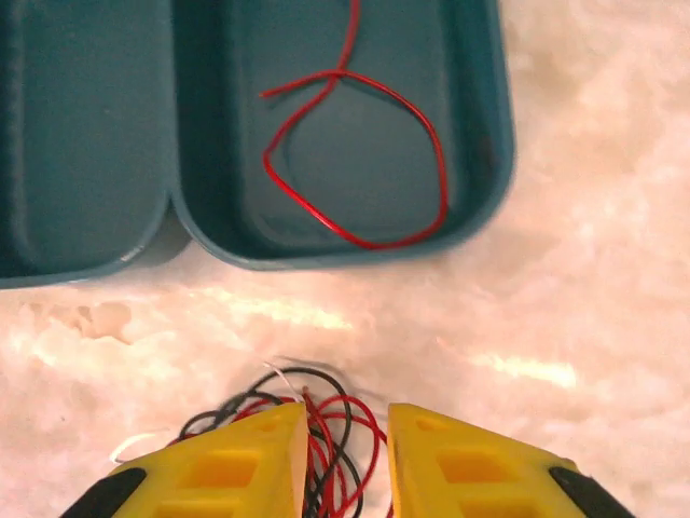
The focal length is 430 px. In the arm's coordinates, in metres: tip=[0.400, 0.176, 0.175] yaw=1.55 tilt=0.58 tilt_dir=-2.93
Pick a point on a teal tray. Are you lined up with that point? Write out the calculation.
Teal tray: at (137, 126)
Where the gripper would land: (386, 354)
Offset right in the image ≈ -0.164 m
Offset up in the image ≈ 0.151 m
Image right, in the arm's axes = (cos(yaw), sin(yaw)) = (cos(1.55), sin(1.55)) = (0.021, 1.000)
Image up, in the arm's axes = (-sin(yaw), cos(yaw)) = (-1.000, 0.021)
Move = offset right × image right + offset up × image up = -0.164 × (0.021, 1.000) + 0.151 × (-1.000, 0.021) = (-0.154, -0.161) m
New position = tip + move = (0.400, 0.176) + (-0.154, -0.161) = (0.246, 0.015) m
Distance to move = √((-0.154)² + (-0.161)²) = 0.223 m
Lined up (within 0.02 m)? 0.223 ≥ 0.02, so no
